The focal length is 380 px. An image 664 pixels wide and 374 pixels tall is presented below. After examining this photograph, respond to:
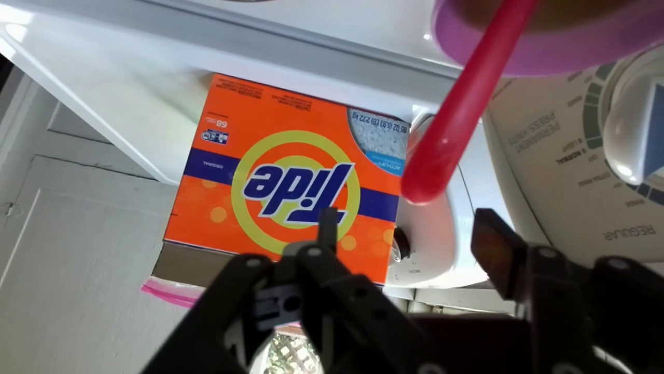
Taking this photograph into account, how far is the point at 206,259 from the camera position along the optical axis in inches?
14.26

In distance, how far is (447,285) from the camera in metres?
0.53

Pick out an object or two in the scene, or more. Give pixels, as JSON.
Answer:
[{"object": "red-pink spoon", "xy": [461, 111]}]

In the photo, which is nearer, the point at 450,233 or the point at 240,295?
the point at 240,295

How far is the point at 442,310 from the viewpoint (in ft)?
3.51

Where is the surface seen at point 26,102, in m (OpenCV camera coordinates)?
(-1.038, -0.291, 1.280)

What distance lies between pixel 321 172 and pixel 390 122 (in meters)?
0.10

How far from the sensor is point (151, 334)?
1195mm

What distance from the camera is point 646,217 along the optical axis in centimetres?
19.6

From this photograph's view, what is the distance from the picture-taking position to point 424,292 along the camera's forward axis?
110.7 cm

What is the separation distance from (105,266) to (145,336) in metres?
0.26

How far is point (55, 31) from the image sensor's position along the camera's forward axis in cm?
39.3

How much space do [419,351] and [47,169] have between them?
155.0 cm

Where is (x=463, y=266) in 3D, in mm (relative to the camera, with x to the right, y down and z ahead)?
(143, 86, 423)

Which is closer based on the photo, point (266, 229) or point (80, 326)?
point (266, 229)

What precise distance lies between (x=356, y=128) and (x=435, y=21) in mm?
281

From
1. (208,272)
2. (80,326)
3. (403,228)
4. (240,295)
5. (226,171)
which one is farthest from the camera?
(80,326)

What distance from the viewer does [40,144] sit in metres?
1.29
